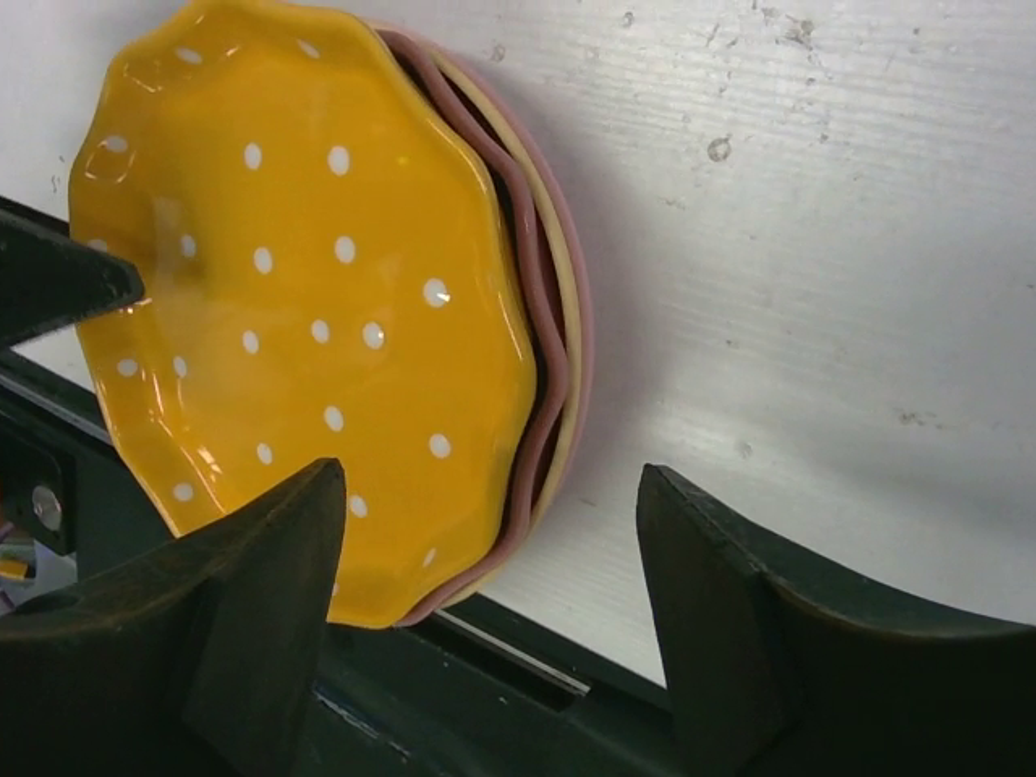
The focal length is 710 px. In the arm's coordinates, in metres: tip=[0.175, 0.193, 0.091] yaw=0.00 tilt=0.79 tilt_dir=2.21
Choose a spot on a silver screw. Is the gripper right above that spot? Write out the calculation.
Silver screw: at (42, 497)
Going straight down, the gripper lands at: (582, 414)
Gap right in the picture ~ -0.370 m
Gap up in the picture ~ -0.121 m
Picture right, in the arm's axes = (cos(yaw), sin(yaw)) = (cos(0.00), sin(0.00)) = (1.000, 0.000)
Picture up, in the arm's axes = (-sin(yaw), cos(yaw)) = (0.000, 1.000)
Move = gap right * picture right + gap up * picture up = -0.370 * (1.000, 0.000) + (-0.121) * (0.000, 1.000) = (-0.370, -0.121) m
Goal = tip + move = (0.175, 0.193) + (-0.370, -0.121) = (-0.195, 0.072) m
Length of the move = sqrt((-0.370)**2 + (-0.121)**2) = 0.389 m
Lined up (within 0.02 m)? 0.389 >= 0.02, so no
